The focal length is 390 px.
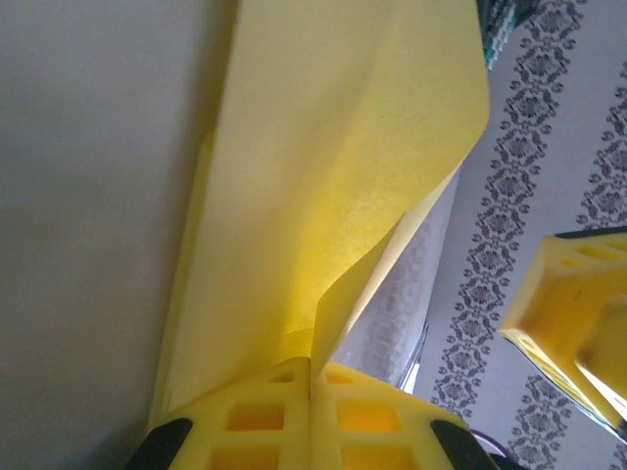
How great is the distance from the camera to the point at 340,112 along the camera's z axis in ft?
0.273

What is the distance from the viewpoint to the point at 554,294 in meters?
0.080

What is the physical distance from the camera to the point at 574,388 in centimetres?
8.4

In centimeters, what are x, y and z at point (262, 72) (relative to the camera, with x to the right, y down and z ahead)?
(-0.7, -2.7, 6.4)

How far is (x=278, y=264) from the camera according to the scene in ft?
0.273

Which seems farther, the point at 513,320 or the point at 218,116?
the point at 513,320

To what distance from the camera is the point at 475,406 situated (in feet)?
2.123

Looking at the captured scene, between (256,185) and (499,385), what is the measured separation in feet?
2.275

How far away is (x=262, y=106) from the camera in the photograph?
6.6 cm

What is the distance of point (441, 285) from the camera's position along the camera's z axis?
647 millimetres

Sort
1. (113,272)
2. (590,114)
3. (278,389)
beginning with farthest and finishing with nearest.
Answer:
(590,114) > (278,389) > (113,272)

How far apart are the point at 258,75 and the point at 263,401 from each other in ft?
0.190

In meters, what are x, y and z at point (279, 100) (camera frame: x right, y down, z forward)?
(-0.005, -0.025, 0.068)

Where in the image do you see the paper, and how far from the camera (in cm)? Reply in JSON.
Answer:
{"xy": [333, 157], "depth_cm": 8.7}

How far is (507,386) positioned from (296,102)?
69.5 cm

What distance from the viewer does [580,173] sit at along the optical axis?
1.798 ft

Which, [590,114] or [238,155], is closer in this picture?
[238,155]
